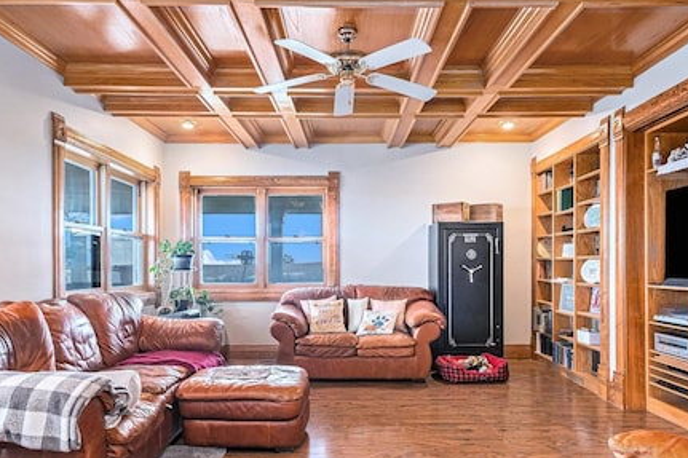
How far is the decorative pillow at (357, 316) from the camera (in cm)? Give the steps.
Edges: (353, 297), (355, 333)
Actual size ≈ 39.5 cm
Size in pixels = √((355 − 353)² + (333 − 297)²) = 36 px
Focal length ≈ 510 px
Distance = focal length × actual size / size in pixels = 510 × 39.5 / 36 = 559.6 cm
